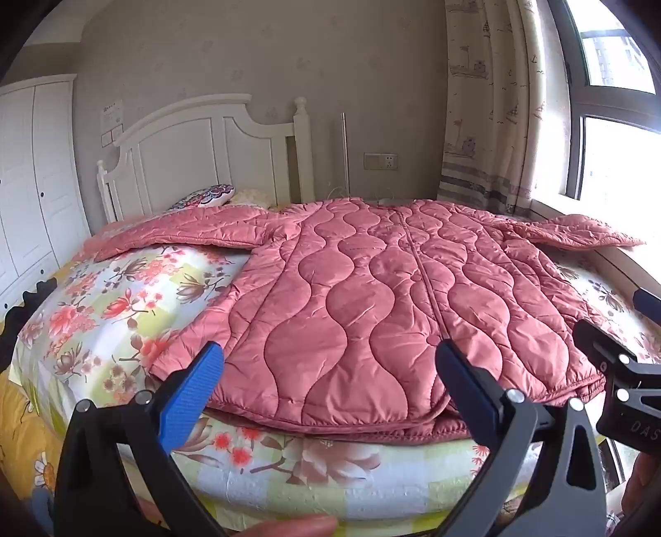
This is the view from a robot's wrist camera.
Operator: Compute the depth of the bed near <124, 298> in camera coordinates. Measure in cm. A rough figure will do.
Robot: That's 29 cm.
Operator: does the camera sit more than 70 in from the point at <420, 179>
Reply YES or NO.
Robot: NO
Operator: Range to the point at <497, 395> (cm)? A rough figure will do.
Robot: It's 6 cm away.
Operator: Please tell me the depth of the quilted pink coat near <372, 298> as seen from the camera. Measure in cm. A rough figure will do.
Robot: I'd estimate 28 cm.
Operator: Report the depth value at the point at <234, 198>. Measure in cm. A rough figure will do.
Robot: 111 cm.
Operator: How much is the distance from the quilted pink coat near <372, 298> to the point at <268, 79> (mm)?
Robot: It's about 1285 mm.
